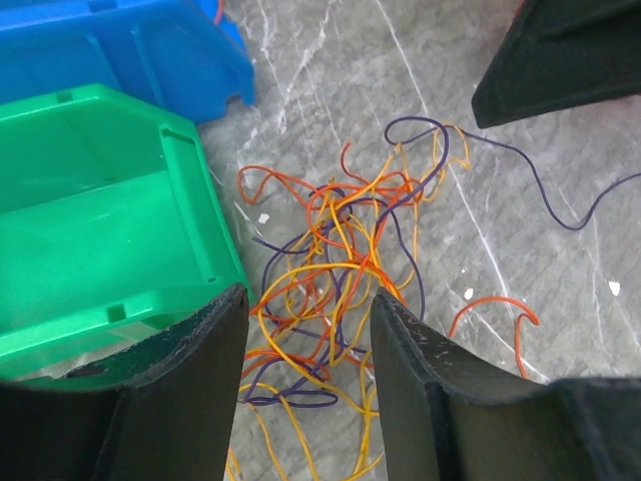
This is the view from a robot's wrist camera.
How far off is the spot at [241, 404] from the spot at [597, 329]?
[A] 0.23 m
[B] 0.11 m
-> A
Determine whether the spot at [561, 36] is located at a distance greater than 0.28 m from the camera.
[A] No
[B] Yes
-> A
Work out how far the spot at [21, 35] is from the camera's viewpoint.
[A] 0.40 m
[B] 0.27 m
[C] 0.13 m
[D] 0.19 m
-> D
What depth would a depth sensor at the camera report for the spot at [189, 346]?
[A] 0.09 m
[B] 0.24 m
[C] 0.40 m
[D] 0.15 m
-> A
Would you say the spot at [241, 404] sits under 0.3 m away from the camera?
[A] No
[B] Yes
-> B
